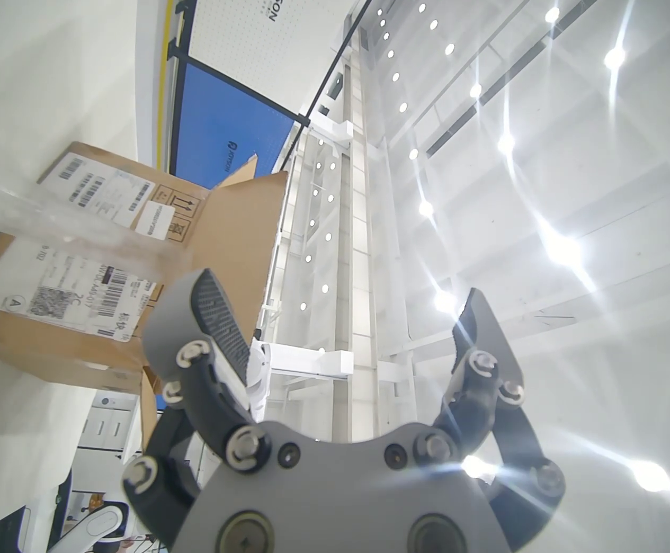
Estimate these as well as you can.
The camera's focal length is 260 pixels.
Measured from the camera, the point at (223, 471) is 0.057 m away.
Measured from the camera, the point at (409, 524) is 0.047 m away.
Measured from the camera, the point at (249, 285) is 0.241 m away.
